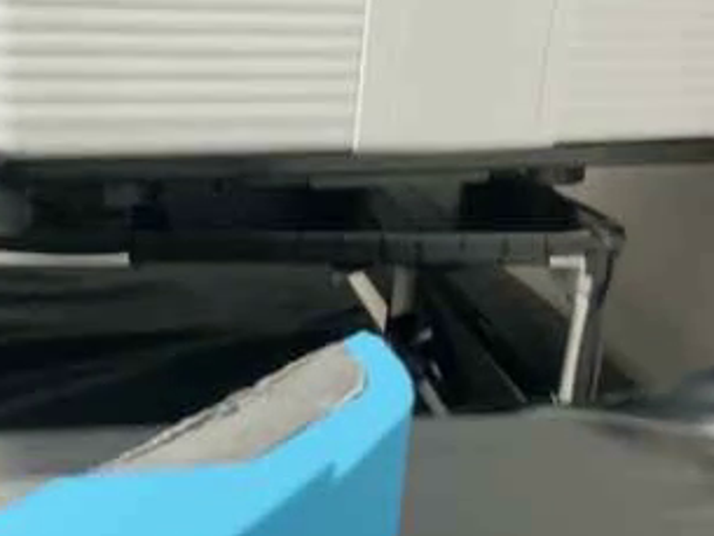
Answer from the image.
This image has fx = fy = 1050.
What depth would a depth sensor at the camera report for the point at x=15, y=471? -> About 22.7 cm.
What depth would a depth sensor at the camera report for the point at x=420, y=108? -> About 37.3 cm.
What depth would a depth sensor at the camera report for the point at x=441, y=525? -> About 21.4 cm.
What depth would a depth sensor at the camera report for the point at x=200, y=382? -> About 66.4 cm.
What depth would a depth sensor at the camera report for the point at x=518, y=389? -> About 52.8 cm.
